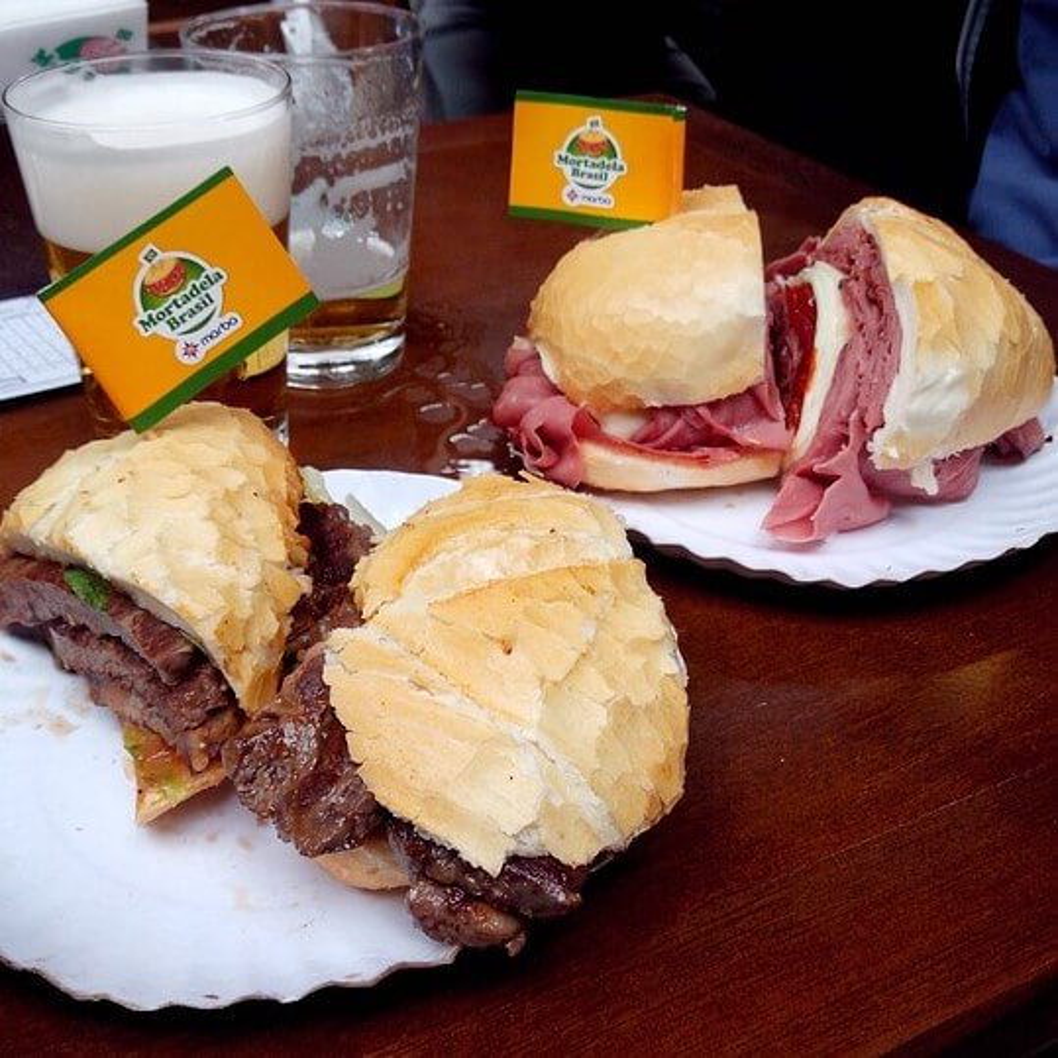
Work out how far the grilled steak slice near (x=303, y=768) is from the camera's viewpoint. Answer in a sentence.
=> The depth of the grilled steak slice near (x=303, y=768) is 48.2 cm.
How wide should I open the fingers to get around the steak sandwich near (x=479, y=713)? Tell me briefly.
=> For the steak sandwich near (x=479, y=713), the width is 8.8 cm.
How wide does the hand have to open to take the mortadella sandwich near (x=898, y=368)? Tell me briefly.
=> For the mortadella sandwich near (x=898, y=368), the width is 8.5 cm.
Between the grilled steak slice near (x=303, y=768) and the melted cheese slice near (x=823, y=348), what's the distance? Answer in a sentence.
=> The distance of the grilled steak slice near (x=303, y=768) from the melted cheese slice near (x=823, y=348) is about 24.0 cm.
